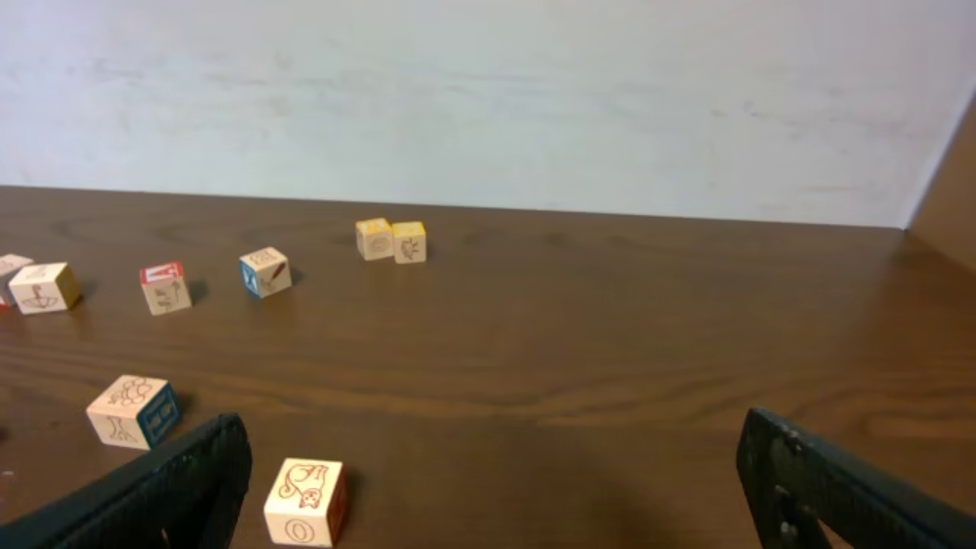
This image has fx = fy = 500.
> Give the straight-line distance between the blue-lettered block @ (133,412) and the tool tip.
Around 0.270m.
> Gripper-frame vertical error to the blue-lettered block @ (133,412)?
Down by 0.115m.
